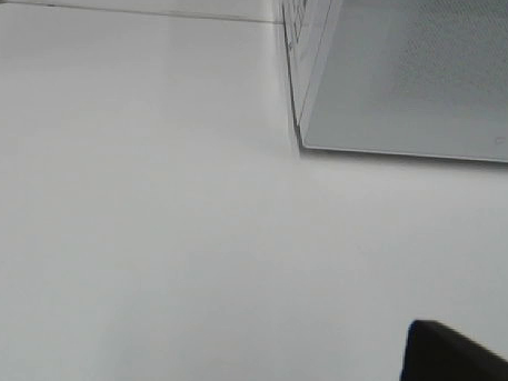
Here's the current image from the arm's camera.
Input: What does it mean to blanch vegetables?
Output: Boil briefly, then cool in ice water.
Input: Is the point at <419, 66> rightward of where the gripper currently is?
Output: yes
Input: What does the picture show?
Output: A mostly bare white surface with a flat-faced grey object at the upper right and a black shape at the lower right edge.
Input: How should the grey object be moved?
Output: Hold it firmly by opposite sides and keep it level, taking care around its corners.
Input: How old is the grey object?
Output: Can't tell from the photo.
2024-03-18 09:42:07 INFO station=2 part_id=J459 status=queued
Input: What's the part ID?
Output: J459
